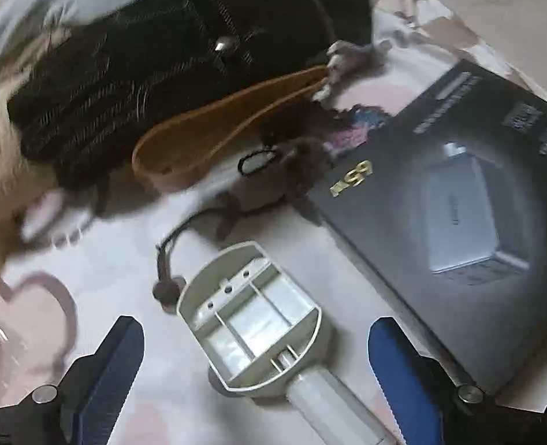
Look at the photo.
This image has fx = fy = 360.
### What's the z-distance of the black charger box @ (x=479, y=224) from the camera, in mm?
Depth: 99 millimeters.

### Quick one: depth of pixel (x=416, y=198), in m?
Depth: 0.113 meters.

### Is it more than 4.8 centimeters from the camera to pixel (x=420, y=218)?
Yes

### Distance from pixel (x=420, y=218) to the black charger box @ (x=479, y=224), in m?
I'd say 0.020 meters.

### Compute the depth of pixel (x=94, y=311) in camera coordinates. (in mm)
Looks like 185 millimeters.

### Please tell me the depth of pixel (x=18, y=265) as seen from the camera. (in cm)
22.8 centimeters from the camera.

